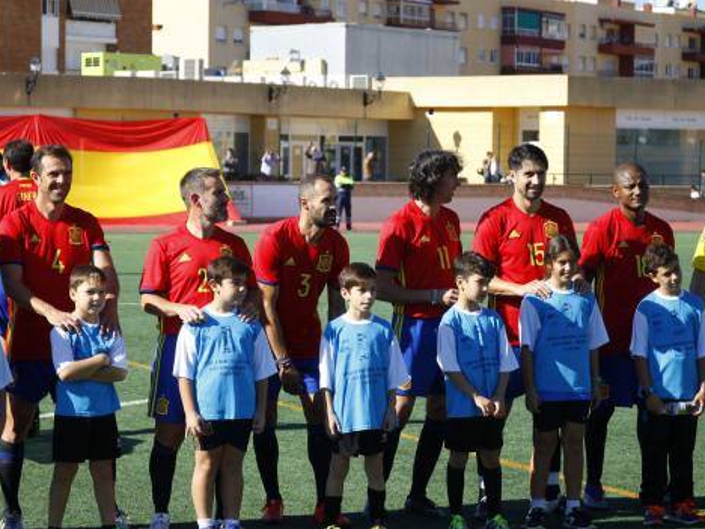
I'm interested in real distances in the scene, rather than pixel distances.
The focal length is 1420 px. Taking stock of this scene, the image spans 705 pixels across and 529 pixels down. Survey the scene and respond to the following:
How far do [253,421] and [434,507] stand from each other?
142 cm

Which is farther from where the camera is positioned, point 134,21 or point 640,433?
point 134,21

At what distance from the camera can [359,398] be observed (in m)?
7.24

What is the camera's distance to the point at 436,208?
7.84 metres

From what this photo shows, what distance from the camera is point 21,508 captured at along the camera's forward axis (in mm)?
8129

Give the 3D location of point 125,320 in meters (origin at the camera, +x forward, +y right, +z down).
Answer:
(17.04, -2.69, 0.66)

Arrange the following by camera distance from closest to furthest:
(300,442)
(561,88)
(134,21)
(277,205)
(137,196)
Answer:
1. (300,442)
2. (137,196)
3. (277,205)
4. (561,88)
5. (134,21)

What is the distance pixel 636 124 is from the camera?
59.4 metres

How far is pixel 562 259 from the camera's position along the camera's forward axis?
7.53 metres

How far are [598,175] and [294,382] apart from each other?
51.2m

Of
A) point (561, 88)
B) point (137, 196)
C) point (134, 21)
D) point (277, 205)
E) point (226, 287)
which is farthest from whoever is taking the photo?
point (134, 21)

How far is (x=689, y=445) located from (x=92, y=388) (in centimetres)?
323

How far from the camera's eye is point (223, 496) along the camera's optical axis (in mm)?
7327

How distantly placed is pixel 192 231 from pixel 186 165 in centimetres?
2835

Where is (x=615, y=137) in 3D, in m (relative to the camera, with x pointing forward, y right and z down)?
(58.99, 10.97, -5.29)

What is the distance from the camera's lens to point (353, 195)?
46401 millimetres

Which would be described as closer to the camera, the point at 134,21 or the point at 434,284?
the point at 434,284

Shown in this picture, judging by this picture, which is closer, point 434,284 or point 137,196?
point 434,284

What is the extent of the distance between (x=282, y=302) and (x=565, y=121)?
51.2 meters

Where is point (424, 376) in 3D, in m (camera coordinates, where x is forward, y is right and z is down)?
(7.78, 0.39, 0.61)

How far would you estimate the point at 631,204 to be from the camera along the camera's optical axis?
8074mm

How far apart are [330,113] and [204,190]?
50.4 meters

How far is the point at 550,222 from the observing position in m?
7.98
